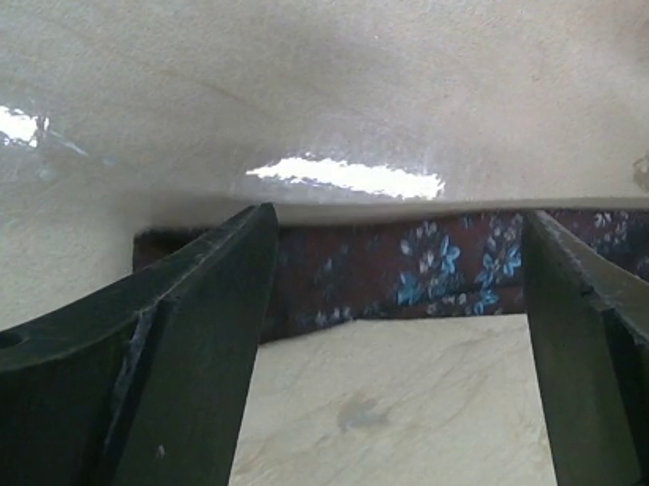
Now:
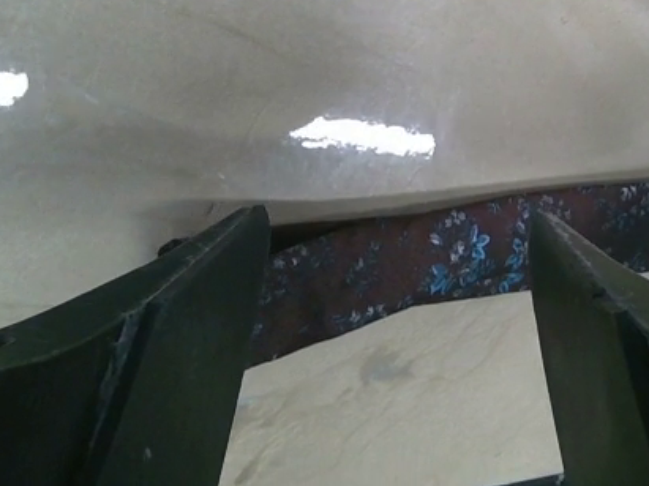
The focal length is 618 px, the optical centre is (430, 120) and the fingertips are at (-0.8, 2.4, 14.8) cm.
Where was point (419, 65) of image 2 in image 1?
[394, 121]
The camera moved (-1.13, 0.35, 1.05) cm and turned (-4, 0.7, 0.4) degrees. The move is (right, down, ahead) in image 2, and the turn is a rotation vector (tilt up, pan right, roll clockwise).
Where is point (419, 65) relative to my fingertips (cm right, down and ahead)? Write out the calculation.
Same point in image 1: (394, 121)
Lens distortion: small
With the camera's turn undone = (394, 121) rotated by (4, -0.7, -0.4) degrees = (386, 78)
Disparity in x = 386 - 419 = -33 px
Pixels from centre = 386 - 430 = -44 px
Depth = (focal length * move right - pixels from centre * move ahead) / disparity = (618 * (-1.13) - (-44) * 1.05) / (-33) = (-698.34 - (-46.2)) / (-33) = -652.14 / (-33) = 19.8 cm
Right of the camera = (x - centre x) * depth / focal length = (419 - 430) * 19.8 / 618 = -0.4 cm
Down from the camera = (y - centre y) * depth / focal length = (65 - 120) * 19.8 / 618 = -1.8 cm
From the fingertips = (right, down, depth) - fingertips = (-0.4, -1.8, 19.8) - (-0.8, 2.4, 14.8) = (0.4, -4.2, 5.0) cm
Between the fingers? no
